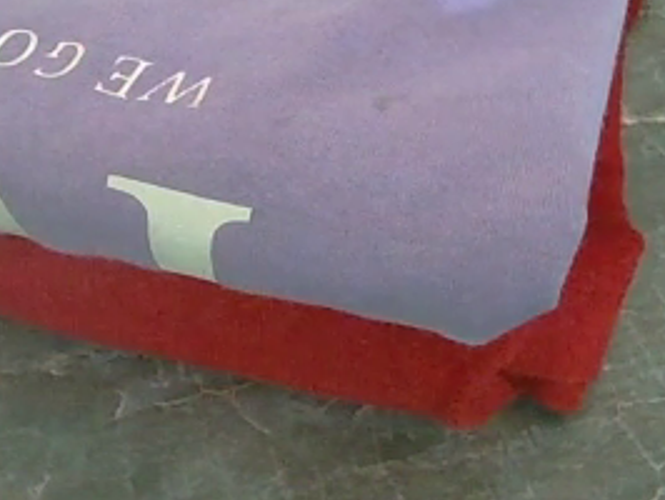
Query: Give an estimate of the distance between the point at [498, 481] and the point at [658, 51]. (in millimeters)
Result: Roughly 137 mm
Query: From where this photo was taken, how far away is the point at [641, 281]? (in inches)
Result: Roughly 8.4 in
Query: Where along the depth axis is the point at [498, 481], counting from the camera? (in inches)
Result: Roughly 7.3 in
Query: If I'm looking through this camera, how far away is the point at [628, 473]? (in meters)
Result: Roughly 0.185 m
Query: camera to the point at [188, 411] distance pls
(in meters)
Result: Roughly 0.198 m
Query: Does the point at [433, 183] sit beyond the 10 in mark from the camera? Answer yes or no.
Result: No
